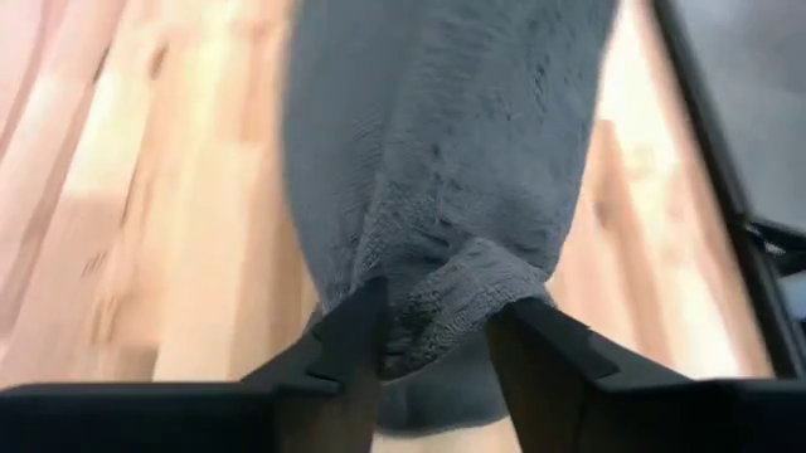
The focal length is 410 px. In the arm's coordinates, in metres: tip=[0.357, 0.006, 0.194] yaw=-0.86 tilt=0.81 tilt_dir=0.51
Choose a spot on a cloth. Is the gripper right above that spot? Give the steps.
Cloth: at (441, 96)
Going straight down, the gripper lands at: (441, 297)
Error right in the image: about -0.003 m
Error up in the image: about 0.053 m
Image right, in the arm's axes = (cos(yaw), sin(yaw)) = (cos(-0.86), sin(-0.86)) = (0.652, -0.758)
Image up, in the arm's axes = (-sin(yaw), cos(yaw)) = (0.758, 0.652)
Move = error right * image right + error up * image up = -0.003 * (0.652, -0.758) + 0.053 * (0.758, 0.652) = (0.038, 0.037) m
Goal = tip + move = (0.357, 0.006) + (0.038, 0.037) = (0.395, 0.043) m
Length of the move = sqrt(0.038^2 + 0.037^2) = 0.053 m
Lined up (within 0.02 m)? 0.053 >= 0.02, so no
